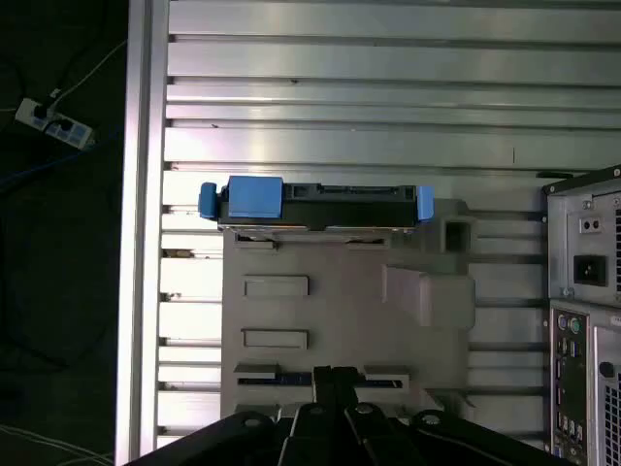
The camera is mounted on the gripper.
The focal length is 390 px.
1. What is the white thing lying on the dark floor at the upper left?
A power strip
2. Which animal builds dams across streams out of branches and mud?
The beaver
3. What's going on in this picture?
A dark gripper reaches over a ridged metal work surface holding a grey plastic fixture, a black part with blue ends and, at the right, the back of a computer.
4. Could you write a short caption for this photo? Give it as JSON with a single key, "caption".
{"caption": "A robot gripper over a ridged metal surface with a blue-ended drive and a computer case"}
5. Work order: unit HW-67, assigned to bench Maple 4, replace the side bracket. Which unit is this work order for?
HW-67
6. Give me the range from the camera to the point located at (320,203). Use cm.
19.3
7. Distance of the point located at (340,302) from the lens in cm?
33.5
